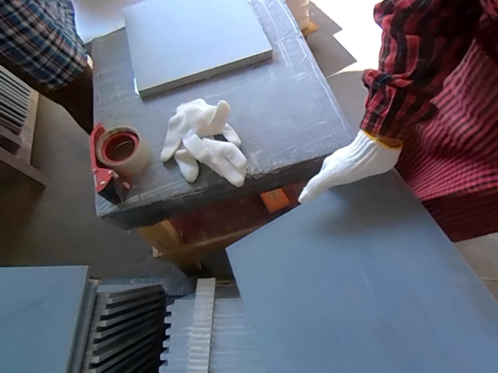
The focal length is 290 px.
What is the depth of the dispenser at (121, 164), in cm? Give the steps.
Edges: (119, 126), (119, 204)
Real size ≈ 14.6 cm
Size in the image = 204 − 126 = 78 px
Distance from the camera = focal length × real size ÷ size in the image = 290 × 14.6 ÷ 78 = 54.3 cm
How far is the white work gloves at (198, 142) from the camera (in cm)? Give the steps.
Edges: (192, 100), (192, 182)
Real size ≈ 15.4 cm
Size in the image = 182 − 100 = 82 px
Distance from the camera = focal length × real size ÷ size in the image = 290 × 15.4 ÷ 82 = 54.5 cm
